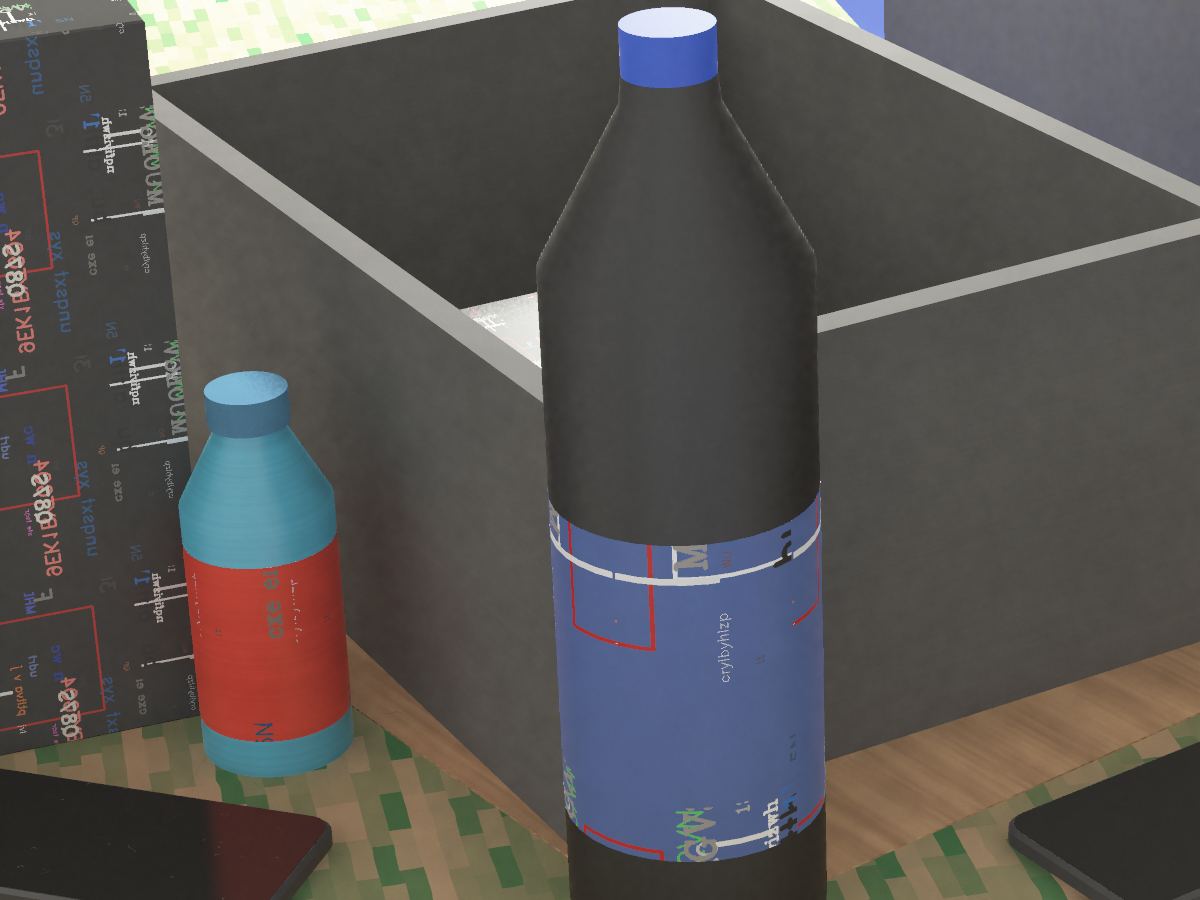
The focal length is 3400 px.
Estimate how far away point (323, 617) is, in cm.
123.5
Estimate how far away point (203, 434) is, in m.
1.45
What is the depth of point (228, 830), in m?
1.20
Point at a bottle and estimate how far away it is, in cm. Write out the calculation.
Position in the image: (684, 497)
Opposite edges: (546, 457), (819, 452)
Span in the image = sqrt((819 - 546)^2 + (457 - 452)^2) = 273 px
Actual span: about 8.6 cm
Depth = focal length * actual span / span in the image = 3400 * 8.6 / 273 = 107.1 cm
